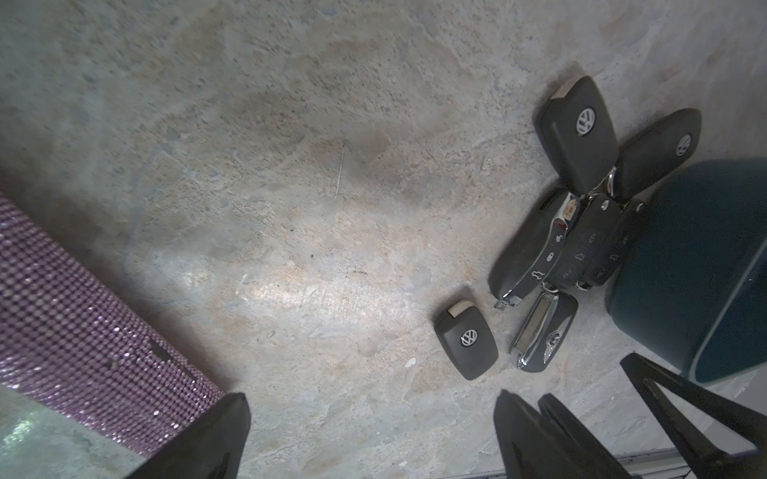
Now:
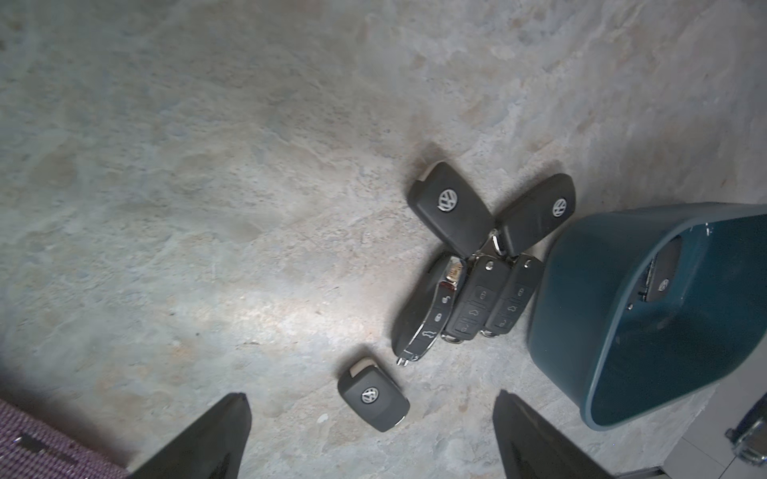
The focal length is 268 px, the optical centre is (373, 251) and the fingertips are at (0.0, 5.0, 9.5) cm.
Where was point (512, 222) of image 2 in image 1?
[632, 159]
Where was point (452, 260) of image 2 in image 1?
[570, 196]
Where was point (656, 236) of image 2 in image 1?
out of view
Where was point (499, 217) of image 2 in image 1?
[621, 152]
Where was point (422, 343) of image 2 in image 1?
[528, 284]
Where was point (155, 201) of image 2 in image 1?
[294, 93]
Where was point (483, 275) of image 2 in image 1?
[597, 215]
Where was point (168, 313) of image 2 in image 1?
[288, 228]
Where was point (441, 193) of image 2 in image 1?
[581, 112]
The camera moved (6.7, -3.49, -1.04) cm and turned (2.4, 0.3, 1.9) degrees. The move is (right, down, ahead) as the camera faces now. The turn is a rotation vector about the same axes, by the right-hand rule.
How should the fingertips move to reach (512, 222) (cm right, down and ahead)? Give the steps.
Same point in image 1: (632, 159)
Lens distortion: small
Without the rotation = (632, 159) rotated by (-2.4, -0.3, -1.9) degrees = (623, 163)
Parallax in x = 623 - 512 = 111 px
Pixels from centre = 623 - 373 = 250 px
Depth = (focal length * move right - pixels from centre * move ahead) / parallax = (268 * 6.7 - 250 * (-1.04)) / 111 = (1795.6 - (-260)) / 111 = 2055.6 / 111 = 18.5 cm
Right of the camera = (x - centre x) * depth / focal length = (512 - 373) * 18.5 / 268 = 9.6 cm
Down from the camera = (y - centre y) * depth / focal length = (222 - 251) * 18.5 / 268 = -2.0 cm
From the fingertips = (right, down, depth) - fingertips = (9.6, -2.0, 18.5) - (0.0, 5.0, 9.5) = (9.6, -7.0, 9.0) cm
Between the fingers? no
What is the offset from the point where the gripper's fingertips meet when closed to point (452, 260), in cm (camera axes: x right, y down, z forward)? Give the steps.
Same point in image 1: (570, 196)
Lens distortion: small
Without the rotation = (570, 196) rotated by (-2.4, -0.3, -1.9) degrees = (565, 201)
Parallax in x = 565 - 452 = 113 px
Pixels from centre = 565 - 373 = 192 px
Depth = (focal length * move right - pixels from centre * move ahead) / parallax = (268 * 6.7 - 192 * (-1.04)) / 113 = (1795.6 - (-199.68)) / 113 = 1995.28 / 113 = 17.7 cm
Right of the camera = (x - centre x) * depth / focal length = (452 - 373) * 17.7 / 268 = 5.2 cm
Down from the camera = (y - centre y) * depth / focal length = (260 - 251) * 17.7 / 268 = 0.6 cm
From the fingertips = (right, down, depth) - fingertips = (5.2, 0.6, 17.7) - (0.0, 5.0, 9.5) = (5.2, -4.4, 8.2) cm
Between the fingers? no
